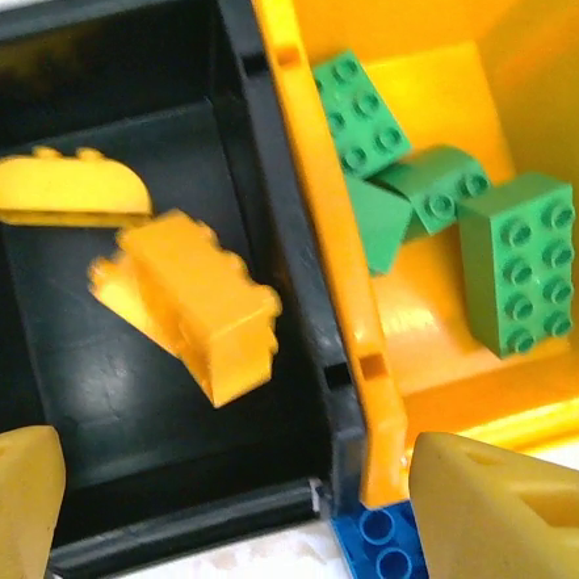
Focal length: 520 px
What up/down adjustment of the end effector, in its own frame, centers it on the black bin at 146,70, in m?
For the arm to point straight at the black bin at 146,70, its up/down shift in the end effector's frame is 0.06 metres up.
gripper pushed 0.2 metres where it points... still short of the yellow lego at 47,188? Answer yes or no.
no
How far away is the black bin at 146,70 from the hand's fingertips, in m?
The fingertips are 0.14 metres from the black bin at 146,70.
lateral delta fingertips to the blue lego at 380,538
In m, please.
Roughly 0.05 metres to the right for the blue lego at 380,538.
